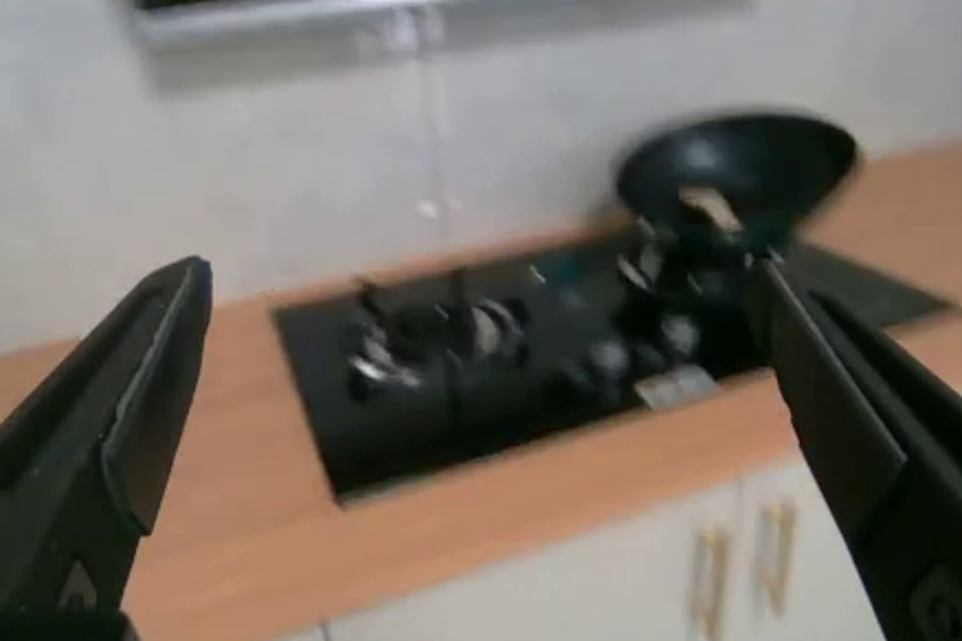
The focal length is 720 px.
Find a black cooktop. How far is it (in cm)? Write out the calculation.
Location: (460, 363)
Opposite edges: (306, 406), (661, 305)
Size in the image = √((661 − 306)² + (406 − 305)²) = 369 px
True size ≈ 42.4 cm
Distance from the camera = focal length × true size ÷ size in the image = 720 × 42.4 ÷ 369 = 82.7 cm
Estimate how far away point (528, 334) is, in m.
0.807
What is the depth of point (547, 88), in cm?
98.8
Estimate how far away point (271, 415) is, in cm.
69.5
